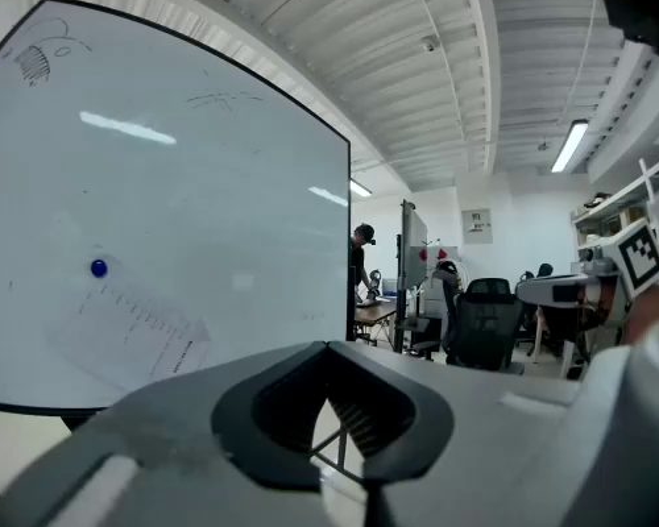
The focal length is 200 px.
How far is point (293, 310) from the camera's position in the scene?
1.860ft

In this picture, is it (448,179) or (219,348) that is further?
(448,179)

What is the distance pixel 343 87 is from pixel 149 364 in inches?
91.16

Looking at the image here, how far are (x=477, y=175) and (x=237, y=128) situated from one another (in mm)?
3484

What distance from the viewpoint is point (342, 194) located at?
75.2 centimetres

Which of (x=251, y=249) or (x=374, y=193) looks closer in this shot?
(x=251, y=249)

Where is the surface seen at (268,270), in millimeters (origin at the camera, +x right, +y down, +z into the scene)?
(-159, 21, 504)

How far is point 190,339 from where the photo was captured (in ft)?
1.17

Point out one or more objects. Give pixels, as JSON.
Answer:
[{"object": "paper", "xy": [137, 341]}]

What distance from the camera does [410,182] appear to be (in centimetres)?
315.4

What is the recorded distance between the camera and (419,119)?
178.9 centimetres

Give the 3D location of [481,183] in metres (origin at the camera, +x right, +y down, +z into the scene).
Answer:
(2.369, -1.151, 2.513)

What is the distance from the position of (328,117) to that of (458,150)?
1.82 metres

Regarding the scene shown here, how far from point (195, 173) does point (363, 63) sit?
1.85 meters

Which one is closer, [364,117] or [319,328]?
[319,328]

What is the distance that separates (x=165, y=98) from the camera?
0.872 feet

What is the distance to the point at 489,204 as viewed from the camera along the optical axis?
2453 millimetres

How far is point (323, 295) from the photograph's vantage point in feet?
2.18
